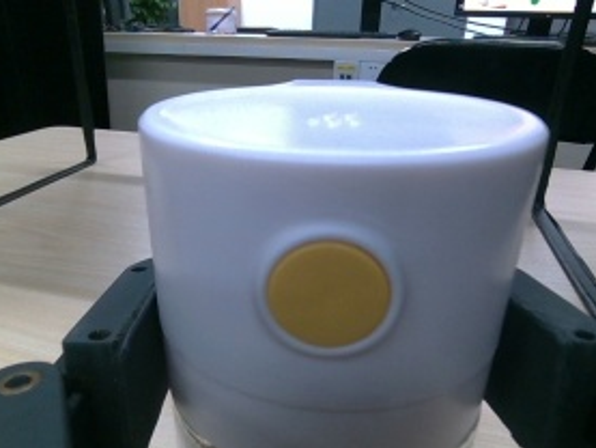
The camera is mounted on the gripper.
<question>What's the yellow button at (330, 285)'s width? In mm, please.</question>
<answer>15 millimetres</answer>
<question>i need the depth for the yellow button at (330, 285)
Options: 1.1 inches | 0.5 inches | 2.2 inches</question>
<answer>2.2 inches</answer>
